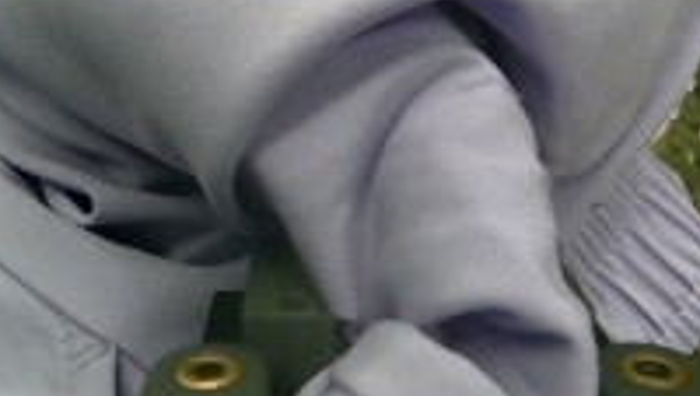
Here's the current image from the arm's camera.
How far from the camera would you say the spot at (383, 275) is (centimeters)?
8.3 centimeters

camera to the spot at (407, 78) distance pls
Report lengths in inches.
3.3 inches

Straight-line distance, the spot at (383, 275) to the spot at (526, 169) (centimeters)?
1.9 centimeters

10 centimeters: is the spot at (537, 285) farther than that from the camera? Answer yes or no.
no

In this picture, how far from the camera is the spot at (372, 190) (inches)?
3.4 inches

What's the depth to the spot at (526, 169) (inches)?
3.3 inches

